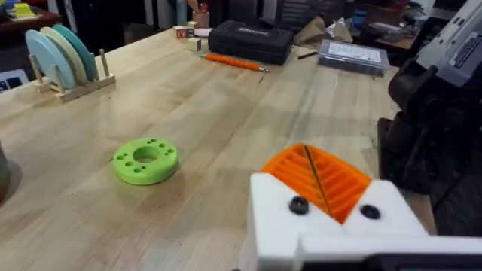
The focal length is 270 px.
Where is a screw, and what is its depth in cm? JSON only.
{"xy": [302, 210], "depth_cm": 10.7}
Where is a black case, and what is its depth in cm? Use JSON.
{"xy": [260, 44], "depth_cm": 75.7}
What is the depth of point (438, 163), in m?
0.432
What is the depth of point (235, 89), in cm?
63.0
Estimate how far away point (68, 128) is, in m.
0.458
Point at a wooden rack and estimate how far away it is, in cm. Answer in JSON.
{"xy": [47, 83], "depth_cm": 54.7}
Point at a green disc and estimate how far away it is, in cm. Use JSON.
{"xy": [146, 159], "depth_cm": 40.7}
